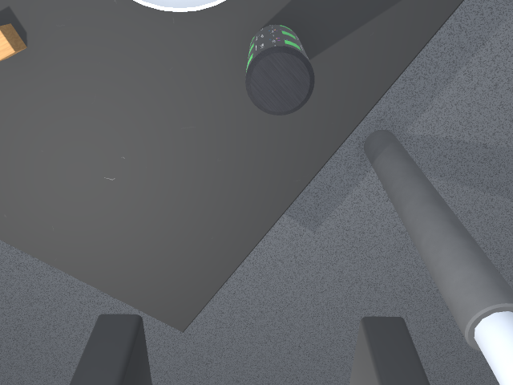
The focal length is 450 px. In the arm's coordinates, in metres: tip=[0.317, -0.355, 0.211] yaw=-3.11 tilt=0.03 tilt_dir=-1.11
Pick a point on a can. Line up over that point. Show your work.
Can: pixel (278, 71)
Spot straight below the gripper: (258, 88)
Gap right in the image ≈ 0.014 m
Gap up in the image ≈ 0.013 m
Image right, in the arm's axes = (cos(yaw), sin(yaw)) = (cos(-3.11), sin(-3.11)) = (-1.000, -0.032)
Image up, in the arm's axes = (-sin(yaw), cos(yaw)) = (0.032, -1.000)
Move = gap right × image right + gap up × image up = 0.014 × (-1.000, -0.032) + 0.013 × (0.032, -1.000) = (-0.014, -0.013) m
Goal = tip + move = (0.317, -0.355) + (-0.014, -0.013) = (0.303, -0.368) m
Length of the move = √((-0.014)² + (-0.013)²) = 0.019 m
Lined up before moving (within 0.02 m)? 0.019 < 0.02, so yes
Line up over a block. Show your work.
Block: pixel (10, 42)
Spot straight below the gripper: (258, 88)
Gap right in the image ≈ -0.242 m
Gap up in the image ≈ 0.012 m
Image right, in the arm's axes = (cos(yaw), sin(yaw)) = (cos(-3.11), sin(-3.11)) = (-1.000, -0.032)
Image up, in the arm's axes = (-sin(yaw), cos(yaw)) = (0.032, -1.000)
Move = gap right × image right + gap up × image up = -0.242 × (-1.000, -0.032) + 0.012 × (0.032, -1.000) = (0.242, -0.004) m
Goal = tip + move = (0.317, -0.355) + (0.242, -0.004) = (0.559, -0.359) m
Length of the move = √(0.242² + (-0.004)²) = 0.242 m
Lined up before moving (within 0.02 m)? 0.242 ≥ 0.02, so no
